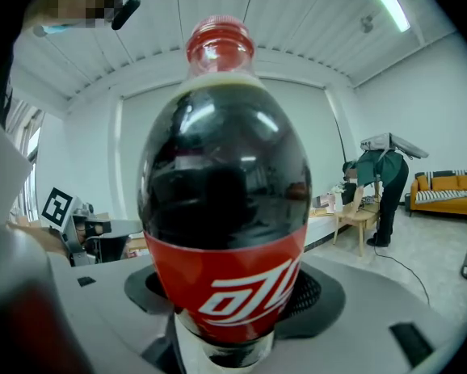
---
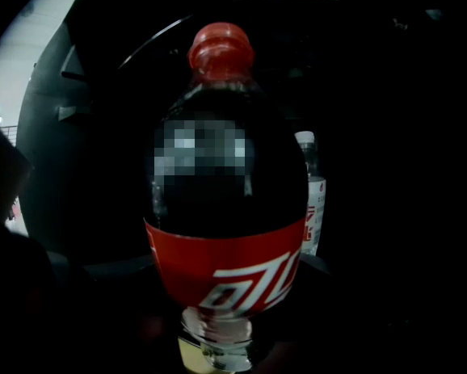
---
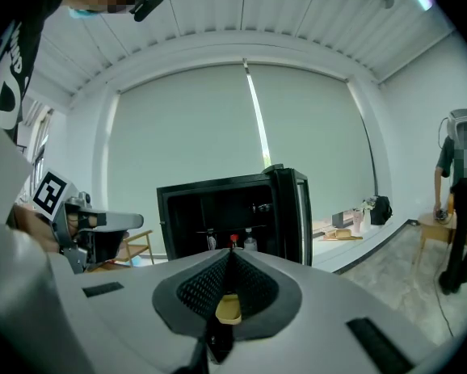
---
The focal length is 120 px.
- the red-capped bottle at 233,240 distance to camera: 0.4m
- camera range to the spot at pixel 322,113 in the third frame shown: 1.2m
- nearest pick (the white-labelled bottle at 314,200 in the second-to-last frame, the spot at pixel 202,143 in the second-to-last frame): the spot at pixel 202,143 in the second-to-last frame
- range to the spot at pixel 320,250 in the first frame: 1.3m
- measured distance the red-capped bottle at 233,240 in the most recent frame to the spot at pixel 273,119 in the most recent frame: 1.2m
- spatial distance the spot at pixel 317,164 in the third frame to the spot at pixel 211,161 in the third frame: 1.1m
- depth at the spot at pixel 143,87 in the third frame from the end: 1.2m
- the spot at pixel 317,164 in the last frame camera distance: 1.1m
